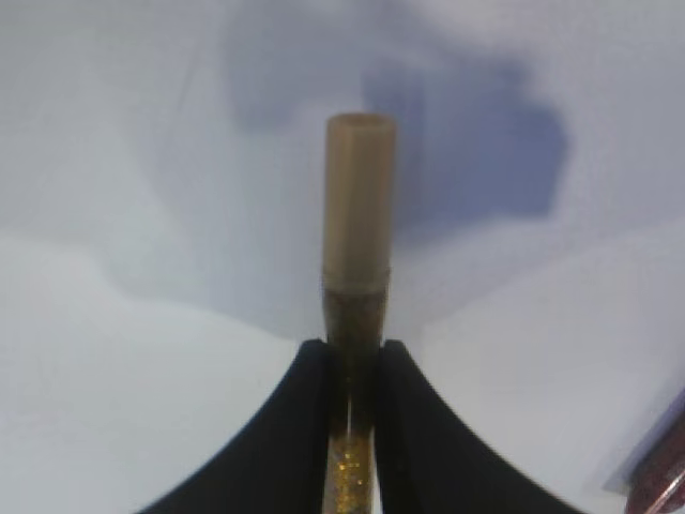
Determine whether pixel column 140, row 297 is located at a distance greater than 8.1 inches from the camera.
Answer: No
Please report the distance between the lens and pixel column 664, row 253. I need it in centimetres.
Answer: 12.2 centimetres from the camera.
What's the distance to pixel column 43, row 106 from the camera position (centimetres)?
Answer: Roughly 10.4 centimetres.
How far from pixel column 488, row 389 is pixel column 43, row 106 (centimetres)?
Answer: Looks like 12.5 centimetres.
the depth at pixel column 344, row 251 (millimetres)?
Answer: About 101 millimetres.
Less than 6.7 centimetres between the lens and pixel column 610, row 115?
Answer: No
